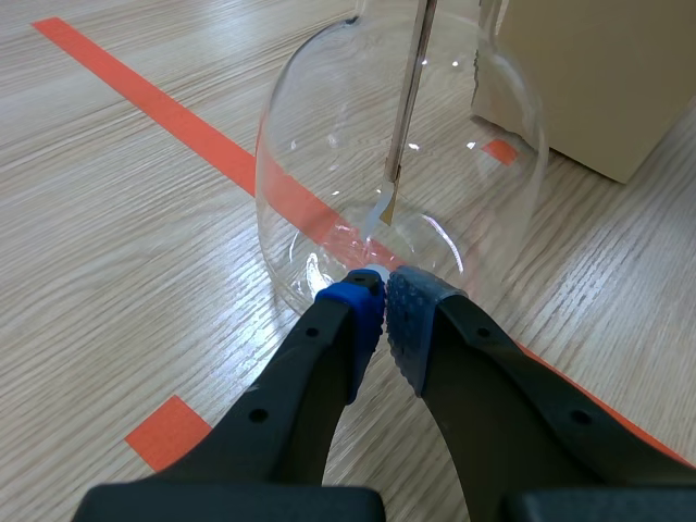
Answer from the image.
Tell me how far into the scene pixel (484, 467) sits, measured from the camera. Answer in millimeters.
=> 85 mm.
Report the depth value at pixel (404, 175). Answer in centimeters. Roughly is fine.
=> 22 cm.
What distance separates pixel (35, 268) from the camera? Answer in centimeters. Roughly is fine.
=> 18 cm.
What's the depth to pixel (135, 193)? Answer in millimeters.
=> 207 mm.
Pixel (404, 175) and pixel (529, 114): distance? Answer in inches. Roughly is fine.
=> 3 in.
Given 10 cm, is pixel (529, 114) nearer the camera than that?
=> No.
